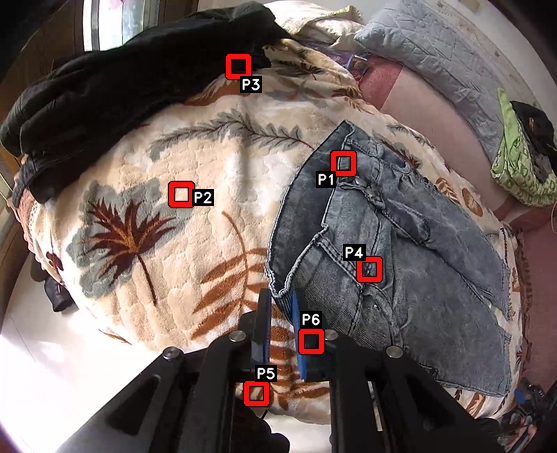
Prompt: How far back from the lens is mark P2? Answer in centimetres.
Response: 19.6 centimeters

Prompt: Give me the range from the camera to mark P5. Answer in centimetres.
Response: 15.3 centimeters

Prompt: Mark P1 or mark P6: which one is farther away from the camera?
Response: mark P1

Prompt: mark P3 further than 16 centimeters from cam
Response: yep

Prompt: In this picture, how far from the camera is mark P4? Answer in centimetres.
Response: 19.5 centimeters

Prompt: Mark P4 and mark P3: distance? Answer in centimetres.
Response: 43.1 centimeters

